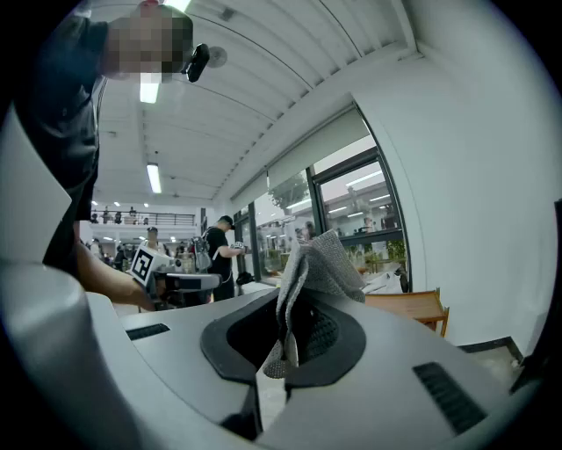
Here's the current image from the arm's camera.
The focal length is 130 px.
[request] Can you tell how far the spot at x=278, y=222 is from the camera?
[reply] It's about 2.25 m away.
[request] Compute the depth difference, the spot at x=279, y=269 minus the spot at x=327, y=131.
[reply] 0.83 m.
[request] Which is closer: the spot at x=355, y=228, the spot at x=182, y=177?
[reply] The spot at x=355, y=228, I think.
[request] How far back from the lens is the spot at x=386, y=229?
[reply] Roughly 1.07 m from the viewpoint.
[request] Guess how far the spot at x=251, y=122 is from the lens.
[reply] The depth is 1.67 m.
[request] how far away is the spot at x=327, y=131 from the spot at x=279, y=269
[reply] Roughly 2.23 m.
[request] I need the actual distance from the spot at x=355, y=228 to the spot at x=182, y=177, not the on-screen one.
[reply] About 3.54 m apart.
